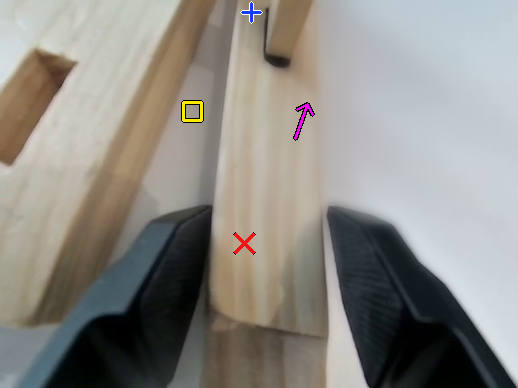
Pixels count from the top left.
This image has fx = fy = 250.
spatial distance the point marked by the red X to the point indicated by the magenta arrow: 2.6 in
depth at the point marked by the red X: 3.2 in
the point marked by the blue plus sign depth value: 4.4 in
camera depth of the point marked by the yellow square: 4.4 in
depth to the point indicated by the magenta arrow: 4.1 in
